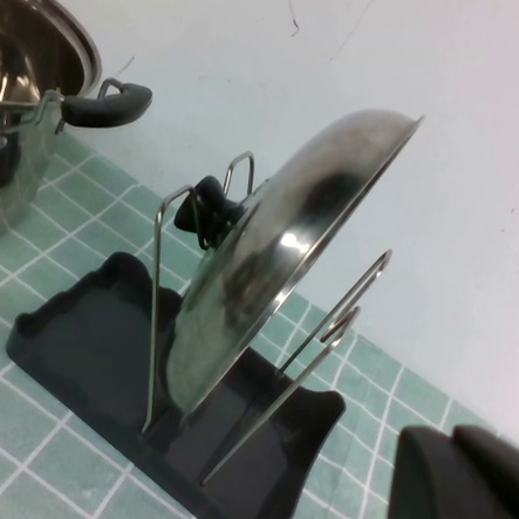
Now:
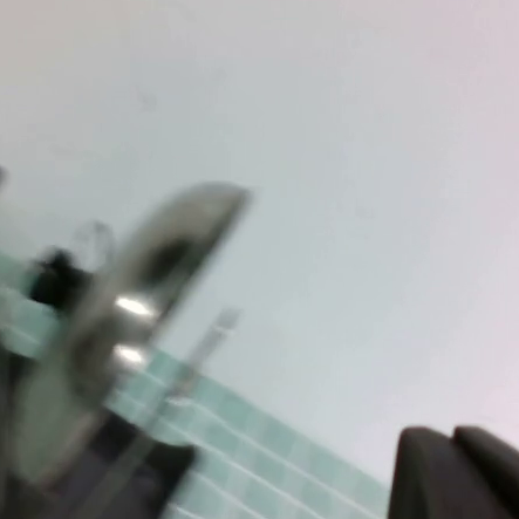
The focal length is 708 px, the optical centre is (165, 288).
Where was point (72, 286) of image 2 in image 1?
[216, 216]
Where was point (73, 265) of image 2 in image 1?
[219, 194]
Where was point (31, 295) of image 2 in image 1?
[175, 224]
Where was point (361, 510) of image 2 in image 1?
hidden
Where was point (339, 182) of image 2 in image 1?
[510, 125]
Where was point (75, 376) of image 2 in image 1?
[229, 305]
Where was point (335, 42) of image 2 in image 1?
out of view
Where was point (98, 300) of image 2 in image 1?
[257, 231]
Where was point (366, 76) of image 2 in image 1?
out of view
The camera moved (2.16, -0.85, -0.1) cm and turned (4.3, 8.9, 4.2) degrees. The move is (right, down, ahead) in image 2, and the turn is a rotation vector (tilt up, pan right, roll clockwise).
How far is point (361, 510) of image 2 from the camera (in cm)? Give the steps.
In image 1: hidden, so can't triangulate
Estimated depth ≈ 60.0 cm
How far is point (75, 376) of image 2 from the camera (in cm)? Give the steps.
In image 1: (229, 305)
Lens distortion: small
Without the rotation = (229, 305) rotated by (-4.3, -8.9, -4.2) degrees = (122, 358)
Disparity in x = 122 - 75 = 47 px
Pixels from centre = 122 - 165 = -43 px
Depth = (focal length * move right - pixels from centre * move ahead) / disparity = (708 * 2.16 - (-43) * (-0.1)) / 47 = (1529.28 - 4.3) / 47 = 1524.98 / 47 = 32.4 cm
